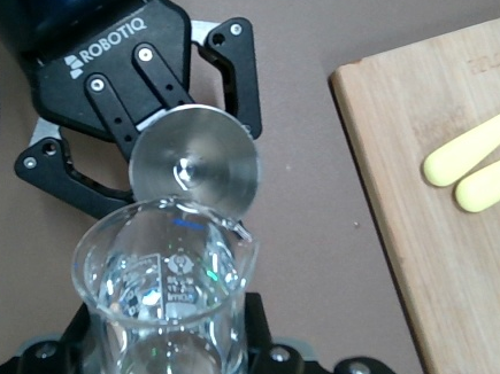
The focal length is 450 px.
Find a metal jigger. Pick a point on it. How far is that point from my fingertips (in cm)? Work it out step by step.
Where the fingertips would meet: at (176, 316), depth ≈ 16.4 cm
Metal jigger: at (194, 155), depth ≈ 16.3 cm
Ahead = object depth − fingertip depth = 16.3 − 16.4 = -0.1 cm
Right of the fingertips ≈ 0.7 cm
Down from the fingertips ≈ -5.9 cm
Straight-line distance = √(ahead² + right² + down²) = √((-0.1)² + 0.7² + (-5.9)²) = 5.9 cm
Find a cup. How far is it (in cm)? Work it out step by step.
Location: (163, 267)
Opposite edges: (91, 312), (243, 312)
Size in pixels = 243 − 91 = 152 px
Physical size ≈ 4.5 cm
Distance from the camera = focal length × physical size / size in pixels = 450 × 4.5 / 152 = 13.3 cm
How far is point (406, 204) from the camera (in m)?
0.274
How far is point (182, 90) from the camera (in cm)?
18.7
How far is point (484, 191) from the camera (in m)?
0.268
